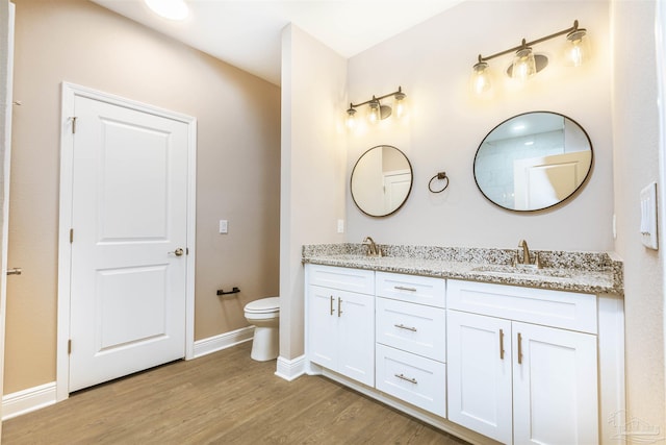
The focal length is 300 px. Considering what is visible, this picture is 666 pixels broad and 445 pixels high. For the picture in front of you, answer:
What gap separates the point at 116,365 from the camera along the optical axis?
2143 millimetres

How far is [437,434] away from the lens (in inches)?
63.8

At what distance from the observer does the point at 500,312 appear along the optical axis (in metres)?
1.42

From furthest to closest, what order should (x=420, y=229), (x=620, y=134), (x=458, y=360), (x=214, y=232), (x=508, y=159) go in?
(x=214, y=232)
(x=420, y=229)
(x=508, y=159)
(x=458, y=360)
(x=620, y=134)

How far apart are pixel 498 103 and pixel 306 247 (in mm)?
1687

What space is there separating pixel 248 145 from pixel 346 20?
1.42 meters

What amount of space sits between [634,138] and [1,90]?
1670 mm

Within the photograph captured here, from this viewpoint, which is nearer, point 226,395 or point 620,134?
point 620,134

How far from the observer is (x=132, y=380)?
2158mm

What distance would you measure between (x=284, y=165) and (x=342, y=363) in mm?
1510

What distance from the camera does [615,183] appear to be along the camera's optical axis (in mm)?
1498

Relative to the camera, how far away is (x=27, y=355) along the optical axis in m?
1.81

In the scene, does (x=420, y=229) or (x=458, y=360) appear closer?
(x=458, y=360)

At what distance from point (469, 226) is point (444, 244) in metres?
0.22

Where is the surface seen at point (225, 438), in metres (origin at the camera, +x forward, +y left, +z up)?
(1.58, 0.57, -1.14)

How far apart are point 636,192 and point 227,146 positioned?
9.19 feet

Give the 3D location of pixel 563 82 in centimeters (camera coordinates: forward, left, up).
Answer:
(176, -136, 82)

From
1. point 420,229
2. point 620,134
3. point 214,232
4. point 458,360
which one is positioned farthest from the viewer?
point 214,232

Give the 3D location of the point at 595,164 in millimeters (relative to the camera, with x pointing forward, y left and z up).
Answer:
(1658, -1462, 324)

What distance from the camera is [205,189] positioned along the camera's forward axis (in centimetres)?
267

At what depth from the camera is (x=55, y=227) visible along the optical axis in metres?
1.91

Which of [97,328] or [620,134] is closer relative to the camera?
[620,134]

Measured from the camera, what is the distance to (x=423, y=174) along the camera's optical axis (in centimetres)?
231
